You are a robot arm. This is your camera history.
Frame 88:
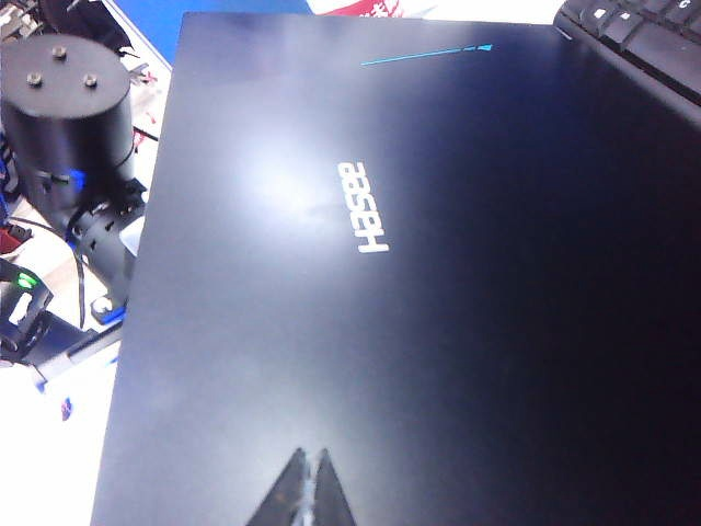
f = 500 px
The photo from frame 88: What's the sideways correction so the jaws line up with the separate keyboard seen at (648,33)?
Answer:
17.0 centimeters to the right
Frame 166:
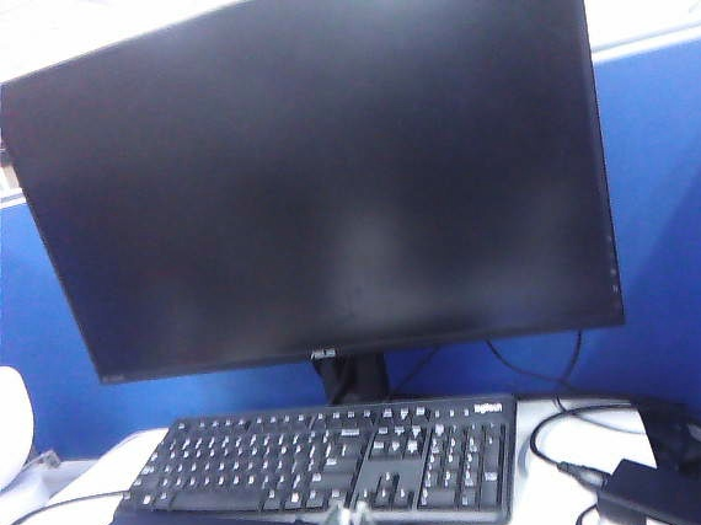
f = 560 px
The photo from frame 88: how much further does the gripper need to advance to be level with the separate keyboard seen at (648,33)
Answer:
roughly 25.3 centimeters
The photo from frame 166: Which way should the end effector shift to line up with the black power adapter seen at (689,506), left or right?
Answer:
right
